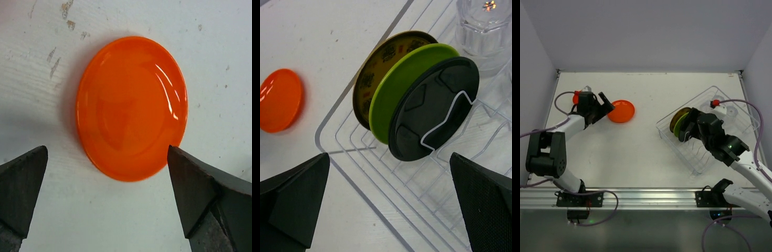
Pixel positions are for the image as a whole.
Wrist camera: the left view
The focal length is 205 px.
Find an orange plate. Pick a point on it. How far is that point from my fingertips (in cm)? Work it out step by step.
Where the fingertips would meet: at (105, 161), depth ≈ 14.8 cm
Orange plate: at (131, 107), depth ≈ 22.9 cm
Forward = object depth − fingertip depth = 22.9 − 14.8 = 8.1 cm
Right of the fingertips ≈ 2.5 cm
Down from the fingertips ≈ -4.6 cm
Distance = √(forward² + right² + down²) = √(8.1² + 2.5² + (-4.6)²) = 9.6 cm
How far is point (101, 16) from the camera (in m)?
0.196
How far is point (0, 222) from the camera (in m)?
0.091
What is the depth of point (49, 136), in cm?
19.0
